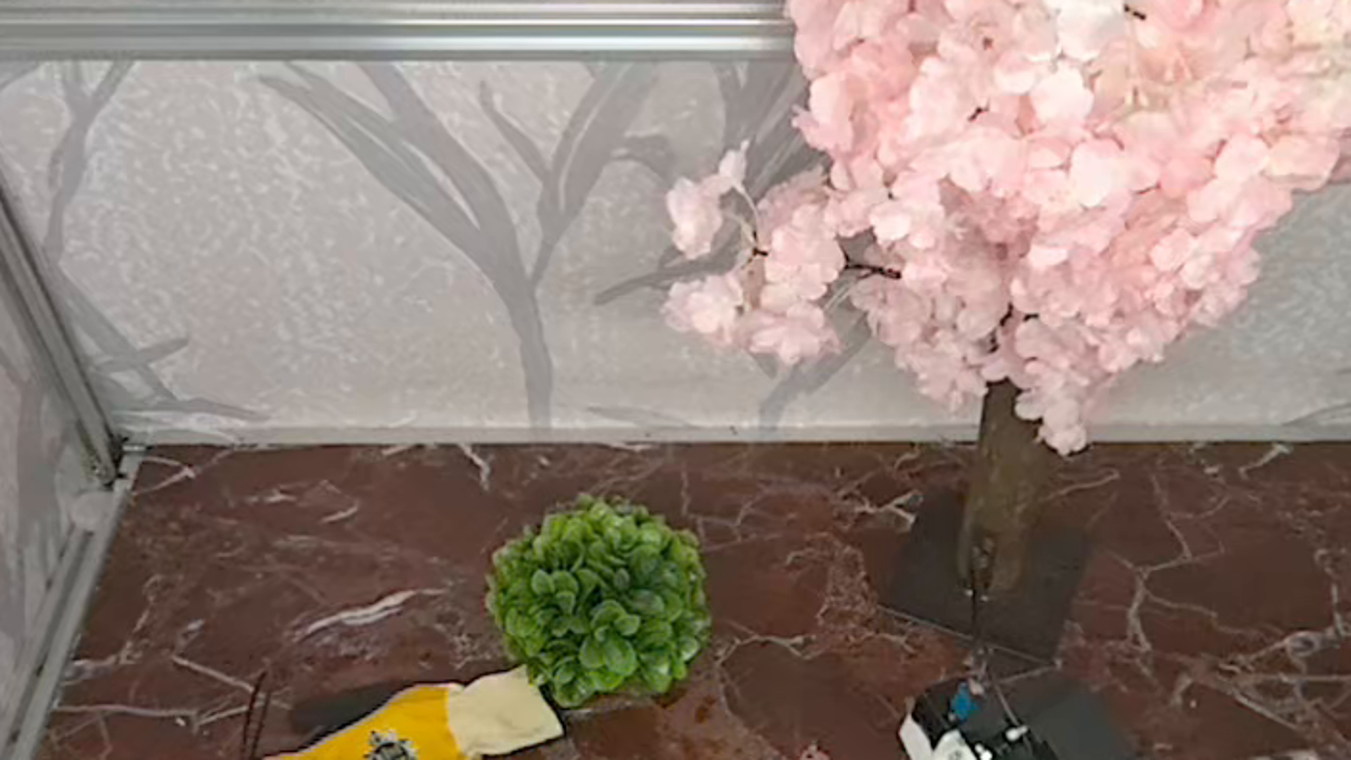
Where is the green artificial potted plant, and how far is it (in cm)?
(601, 597), 95.5 cm
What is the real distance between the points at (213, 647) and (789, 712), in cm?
44.9
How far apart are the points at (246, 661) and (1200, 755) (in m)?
0.72
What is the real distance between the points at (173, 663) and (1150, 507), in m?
0.80
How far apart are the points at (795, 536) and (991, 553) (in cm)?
17.0
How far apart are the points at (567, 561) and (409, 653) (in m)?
0.21
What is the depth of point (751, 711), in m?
1.06
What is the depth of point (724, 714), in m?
1.05
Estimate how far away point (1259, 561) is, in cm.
116.2
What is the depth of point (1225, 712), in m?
1.06
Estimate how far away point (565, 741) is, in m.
1.04
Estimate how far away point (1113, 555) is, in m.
1.15
